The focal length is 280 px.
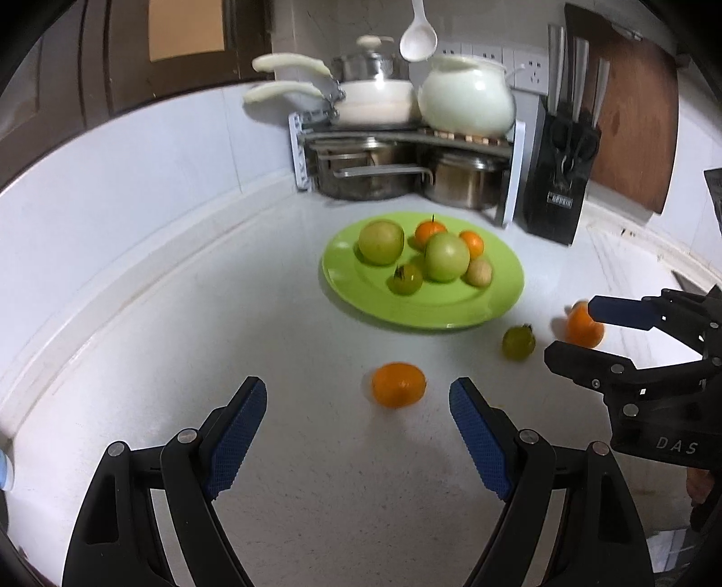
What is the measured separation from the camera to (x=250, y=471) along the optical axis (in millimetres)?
147

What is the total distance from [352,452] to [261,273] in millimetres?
232

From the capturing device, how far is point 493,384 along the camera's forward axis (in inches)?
7.32

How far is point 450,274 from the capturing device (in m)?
0.252

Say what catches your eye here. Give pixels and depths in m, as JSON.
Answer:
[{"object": "orange", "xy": [398, 384], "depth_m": 0.166}]

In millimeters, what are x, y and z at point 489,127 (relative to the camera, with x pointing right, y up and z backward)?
(183, 249, -295)

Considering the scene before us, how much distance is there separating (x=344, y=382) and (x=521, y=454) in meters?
0.149

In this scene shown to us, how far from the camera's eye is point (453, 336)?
22.5 centimetres

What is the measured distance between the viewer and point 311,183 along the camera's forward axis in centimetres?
51.6

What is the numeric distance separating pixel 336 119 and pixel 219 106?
20.1cm

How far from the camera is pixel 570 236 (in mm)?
324

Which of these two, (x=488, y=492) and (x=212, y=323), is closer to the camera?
(x=488, y=492)

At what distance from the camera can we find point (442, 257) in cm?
24.6

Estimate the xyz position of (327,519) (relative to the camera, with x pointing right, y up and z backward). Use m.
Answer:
(-0.018, -0.122, -0.125)

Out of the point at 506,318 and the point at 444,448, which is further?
the point at 506,318

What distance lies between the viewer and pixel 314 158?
1.566ft

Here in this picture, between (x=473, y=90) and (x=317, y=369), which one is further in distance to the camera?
(x=473, y=90)

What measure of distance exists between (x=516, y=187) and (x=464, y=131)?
0.355 ft
